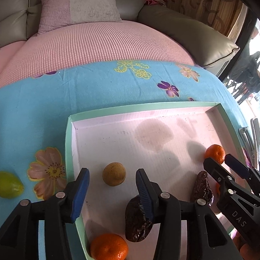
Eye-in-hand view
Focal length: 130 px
Q: How much jaw opening does the tan round fruit at (113, 174) require? (in millimetres) Tell me briefly.
A: Somewhere near 26 mm.
Q: What depth does the camera see the pink-covered sofa seat at (89, 47) at? (in millimetres) Tell me briefly.
A: Maybe 278 mm.
